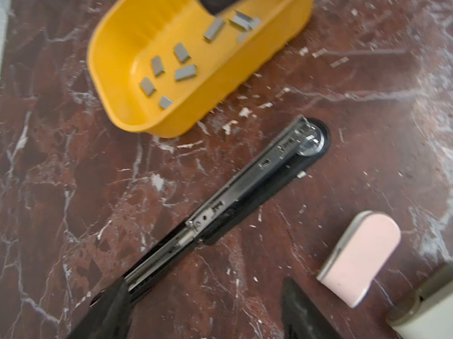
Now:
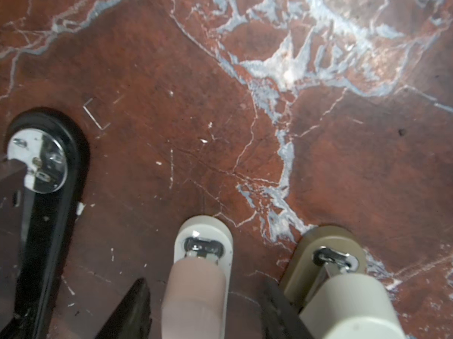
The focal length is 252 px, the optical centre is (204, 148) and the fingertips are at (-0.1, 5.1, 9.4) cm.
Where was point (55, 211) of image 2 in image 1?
[296, 165]
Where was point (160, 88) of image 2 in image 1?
[388, 140]
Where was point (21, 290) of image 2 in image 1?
[243, 197]
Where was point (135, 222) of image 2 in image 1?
[330, 198]
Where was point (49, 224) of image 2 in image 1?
[287, 170]
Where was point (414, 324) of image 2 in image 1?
out of view
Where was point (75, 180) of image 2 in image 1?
[314, 158]
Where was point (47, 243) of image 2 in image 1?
[274, 180]
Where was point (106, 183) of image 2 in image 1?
[326, 169]
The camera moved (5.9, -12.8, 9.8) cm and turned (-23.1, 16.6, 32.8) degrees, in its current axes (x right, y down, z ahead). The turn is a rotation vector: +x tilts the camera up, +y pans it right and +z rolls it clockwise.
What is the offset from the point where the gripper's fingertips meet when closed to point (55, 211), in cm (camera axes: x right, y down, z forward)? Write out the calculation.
Same point in image 1: (296, 165)
Lens distortion: small
Without the rotation = (296, 165) rotated by (23.1, -16.6, -32.8) degrees = (192, 32)
Shift in y = 32 − 211 = -179 px
Pixels from centre = 32 − 148 = -116 px
Depth = (focal length × move down − pixels from centre × move ahead) ÷ shift = (252 × (-12.8) − (-116) × 9.8) ÷ (-179) = (-3225.6 − (-1136.8)) ÷ (-179) = -2088.8 ÷ (-179) = 11.7 cm
Right of the camera ≈ -7.0 cm
Down from the camera ≈ 2.7 cm
From the fingertips = (right, down, depth) − fingertips = (-7.0, 2.7, 11.7) − (-0.1, 5.1, 9.4) = (-6.9, -2.4, 2.3) cm
Between the fingers? no
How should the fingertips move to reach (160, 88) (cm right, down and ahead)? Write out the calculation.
Same point in image 1: (388, 140)
Lens distortion: small
Without the rotation = (388, 140) rotated by (23.1, -16.6, -32.8) degrees = (255, -40)
Shift in y = -40 − 88 = -128 px
Pixels from centre = -40 − 148 = -188 px
Depth = (focal length × move down − pixels from centre × move ahead) ÷ shift = (252 × (-12.8) − (-188) × 9.8) ÷ (-128) = (-3225.6 − (-1842.4)) ÷ (-128) = -1383.2 ÷ (-128) = 10.8 cm
Right of the camera ≈ -1.9 cm
Down from the camera ≈ -2.4 cm
From the fingertips = (right, down, depth) − fingertips = (-1.9, -2.4, 10.8) − (-0.1, 5.1, 9.4) = (-1.8, -7.5, 1.4) cm
Between the fingers? no
